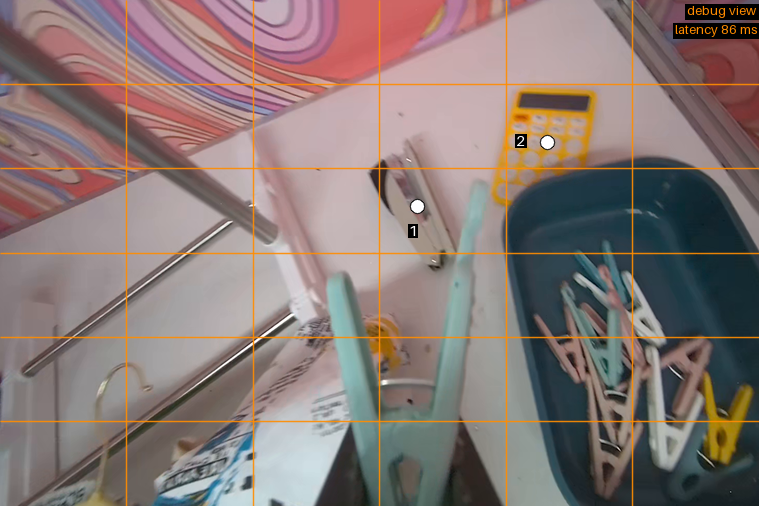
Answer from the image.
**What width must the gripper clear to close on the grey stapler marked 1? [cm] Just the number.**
4.9

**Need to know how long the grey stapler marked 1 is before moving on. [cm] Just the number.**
14.4

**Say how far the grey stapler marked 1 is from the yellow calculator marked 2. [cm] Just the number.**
15.9

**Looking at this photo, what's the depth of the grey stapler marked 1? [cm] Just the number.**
39.5

